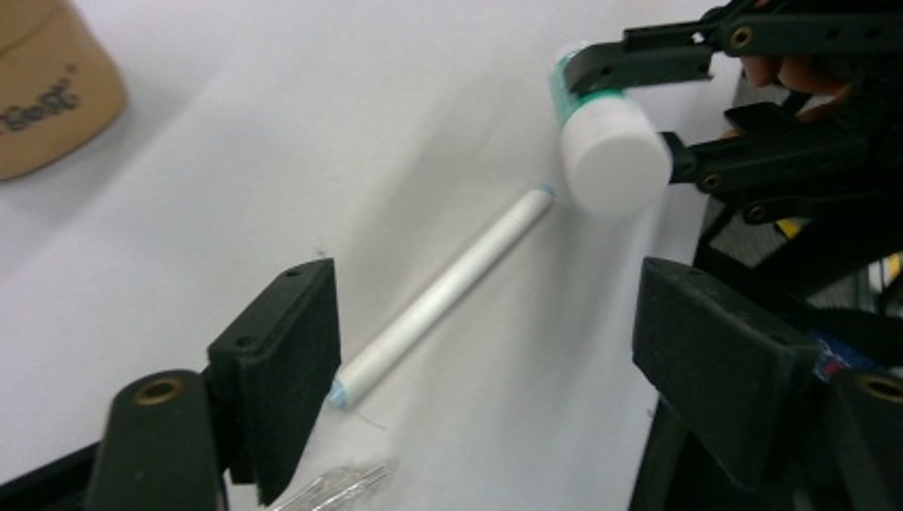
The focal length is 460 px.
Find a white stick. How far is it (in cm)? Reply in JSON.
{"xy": [386, 348], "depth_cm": 19.3}
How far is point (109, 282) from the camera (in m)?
0.193
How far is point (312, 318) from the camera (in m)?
0.085
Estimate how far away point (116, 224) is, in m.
0.203
